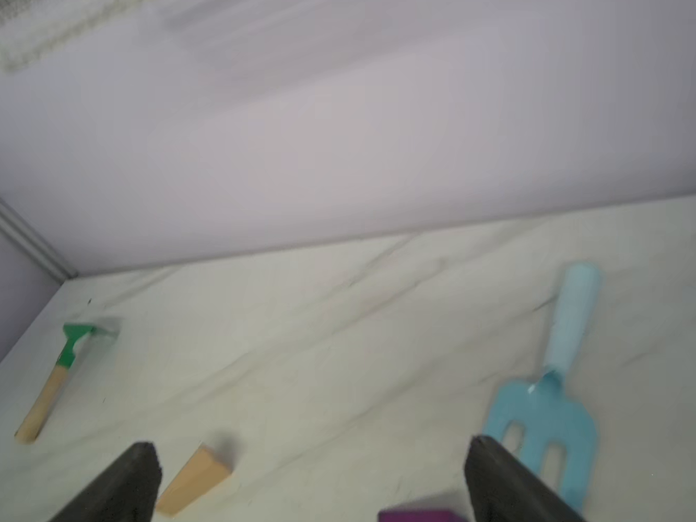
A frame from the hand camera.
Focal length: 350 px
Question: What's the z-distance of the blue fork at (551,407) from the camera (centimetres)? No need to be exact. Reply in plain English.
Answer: The camera's distance to the blue fork at (551,407) comes out to 28cm.

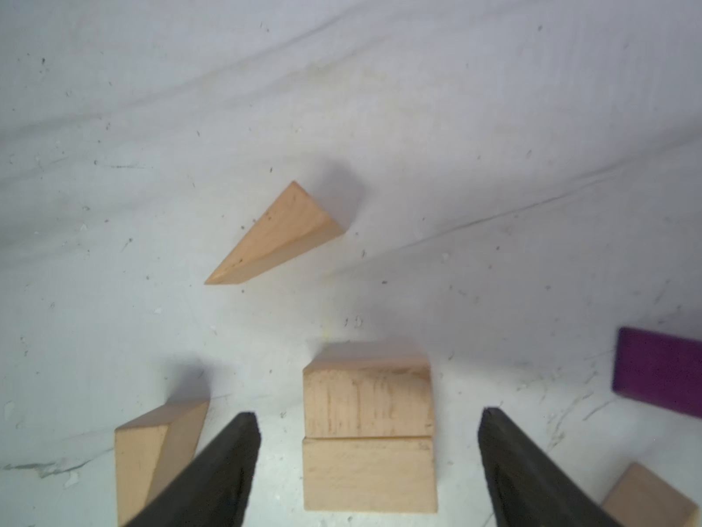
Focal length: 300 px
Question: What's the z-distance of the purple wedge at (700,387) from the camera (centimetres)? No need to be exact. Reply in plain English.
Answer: The camera's distance to the purple wedge at (700,387) comes out to 12cm.

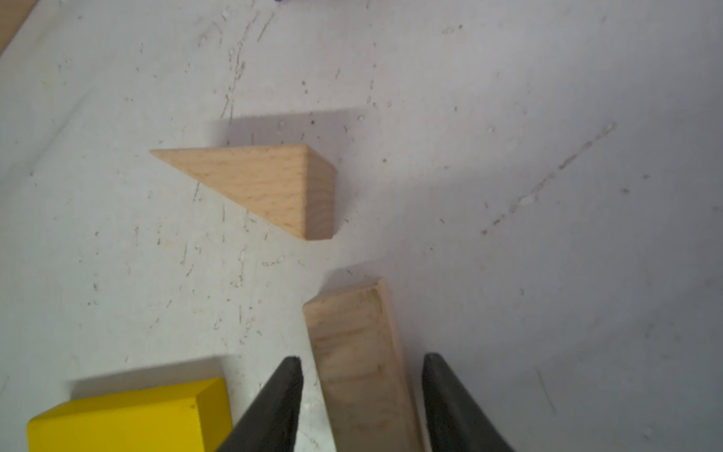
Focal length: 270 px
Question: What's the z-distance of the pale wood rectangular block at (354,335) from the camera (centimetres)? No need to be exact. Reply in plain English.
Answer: The camera's distance to the pale wood rectangular block at (354,335) comes out to 9cm.

